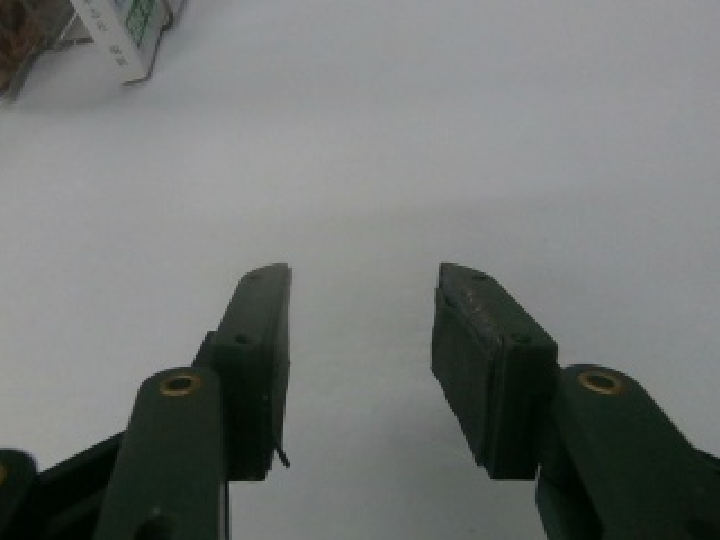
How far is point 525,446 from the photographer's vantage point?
7.6 centimetres

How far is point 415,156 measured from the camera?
7.31 inches

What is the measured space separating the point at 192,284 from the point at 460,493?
109 mm

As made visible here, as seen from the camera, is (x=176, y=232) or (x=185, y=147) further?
(x=185, y=147)

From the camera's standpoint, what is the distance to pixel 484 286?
0.093 m

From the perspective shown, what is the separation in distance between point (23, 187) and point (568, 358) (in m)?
0.237

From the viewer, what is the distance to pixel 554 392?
0.072 metres

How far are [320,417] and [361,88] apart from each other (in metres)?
0.141

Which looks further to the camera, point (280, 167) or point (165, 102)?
point (165, 102)

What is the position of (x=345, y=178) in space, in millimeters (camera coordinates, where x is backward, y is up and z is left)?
(-185, 34, 6)

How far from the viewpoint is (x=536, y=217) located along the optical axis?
0.163 meters

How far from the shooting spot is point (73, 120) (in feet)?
0.783

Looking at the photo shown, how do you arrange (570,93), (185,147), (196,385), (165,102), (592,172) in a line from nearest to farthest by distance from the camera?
(196,385)
(592,172)
(570,93)
(185,147)
(165,102)

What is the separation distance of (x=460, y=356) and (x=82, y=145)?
0.219m

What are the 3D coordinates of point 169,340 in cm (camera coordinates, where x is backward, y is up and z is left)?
(-15.9, -2.4, 6.4)

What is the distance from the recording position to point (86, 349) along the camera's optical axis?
0.535ft

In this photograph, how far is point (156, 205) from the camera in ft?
0.640

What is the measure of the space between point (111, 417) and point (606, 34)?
23.2cm

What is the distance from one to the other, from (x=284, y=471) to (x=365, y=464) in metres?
0.022

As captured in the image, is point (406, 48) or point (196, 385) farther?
point (406, 48)

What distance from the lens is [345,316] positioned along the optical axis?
154mm

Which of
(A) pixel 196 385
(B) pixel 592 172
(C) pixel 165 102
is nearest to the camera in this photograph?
(A) pixel 196 385

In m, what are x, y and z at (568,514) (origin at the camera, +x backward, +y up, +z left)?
(-0.064, -0.031, -0.026)
